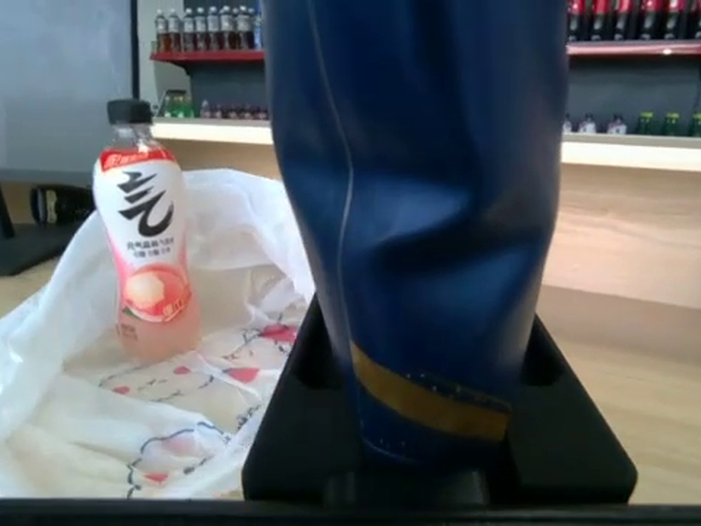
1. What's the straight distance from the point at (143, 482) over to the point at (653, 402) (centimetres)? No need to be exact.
37 centimetres.
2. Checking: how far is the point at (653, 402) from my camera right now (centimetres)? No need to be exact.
36 centimetres.
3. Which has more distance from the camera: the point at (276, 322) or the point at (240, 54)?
The point at (240, 54).
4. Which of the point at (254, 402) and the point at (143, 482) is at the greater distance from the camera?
The point at (254, 402).
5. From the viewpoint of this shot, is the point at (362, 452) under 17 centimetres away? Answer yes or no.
Yes.
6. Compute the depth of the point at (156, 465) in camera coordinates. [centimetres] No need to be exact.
30 centimetres.
